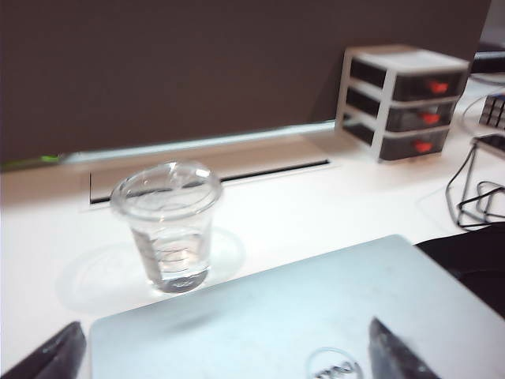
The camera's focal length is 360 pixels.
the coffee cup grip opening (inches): 3.0
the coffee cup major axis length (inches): 4.6
